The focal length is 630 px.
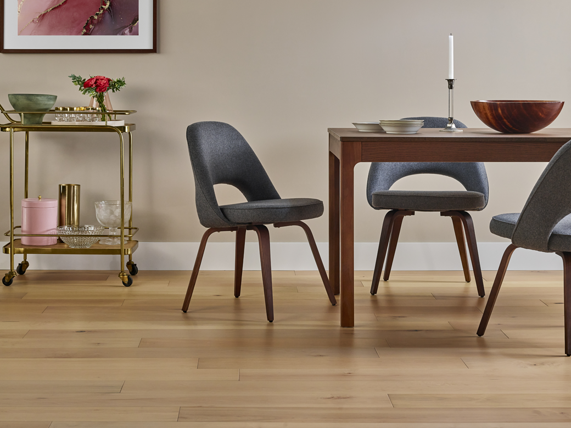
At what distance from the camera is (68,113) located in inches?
116

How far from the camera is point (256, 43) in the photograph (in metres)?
3.19

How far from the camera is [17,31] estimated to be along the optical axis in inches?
124

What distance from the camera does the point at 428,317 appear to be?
2.48 metres

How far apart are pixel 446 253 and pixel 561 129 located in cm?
90

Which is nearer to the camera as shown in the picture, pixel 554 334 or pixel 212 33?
pixel 554 334

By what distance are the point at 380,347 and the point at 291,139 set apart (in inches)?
57.0

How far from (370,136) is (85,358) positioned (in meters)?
1.19

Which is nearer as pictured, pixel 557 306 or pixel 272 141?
pixel 557 306

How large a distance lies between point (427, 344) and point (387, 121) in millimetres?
796

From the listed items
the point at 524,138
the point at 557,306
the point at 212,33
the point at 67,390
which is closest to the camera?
the point at 67,390

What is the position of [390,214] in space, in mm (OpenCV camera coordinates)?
(467, 4, 2791)

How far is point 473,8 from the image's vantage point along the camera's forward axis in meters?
3.19

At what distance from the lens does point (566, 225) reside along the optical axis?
2047mm

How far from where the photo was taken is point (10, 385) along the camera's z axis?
5.84 ft

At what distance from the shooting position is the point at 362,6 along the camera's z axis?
3.19 meters

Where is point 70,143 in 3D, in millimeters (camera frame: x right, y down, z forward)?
(-1116, -366, 3255)

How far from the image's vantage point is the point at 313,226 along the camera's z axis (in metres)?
3.33

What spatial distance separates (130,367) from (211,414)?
16.7 inches

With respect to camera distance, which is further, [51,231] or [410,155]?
[51,231]

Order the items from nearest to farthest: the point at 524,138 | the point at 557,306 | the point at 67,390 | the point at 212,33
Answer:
1. the point at 67,390
2. the point at 524,138
3. the point at 557,306
4. the point at 212,33

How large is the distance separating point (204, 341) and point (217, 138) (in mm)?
935

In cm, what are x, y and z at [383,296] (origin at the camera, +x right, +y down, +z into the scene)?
(44, 37, 280)
